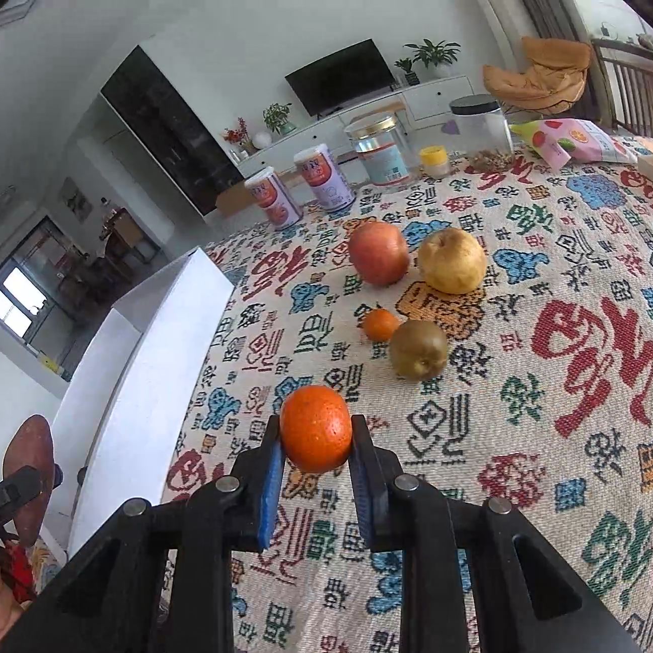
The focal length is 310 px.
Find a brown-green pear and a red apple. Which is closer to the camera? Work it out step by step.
Brown-green pear: at (419, 349), depth ≈ 21.8 cm
Red apple: at (379, 252), depth ≈ 29.5 cm
Depths: 21.8 < 29.5
Closer to the camera: brown-green pear
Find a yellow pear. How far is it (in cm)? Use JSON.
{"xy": [452, 260], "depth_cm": 24.4}
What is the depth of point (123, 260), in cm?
380.6
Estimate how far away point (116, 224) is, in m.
3.40
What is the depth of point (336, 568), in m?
0.18
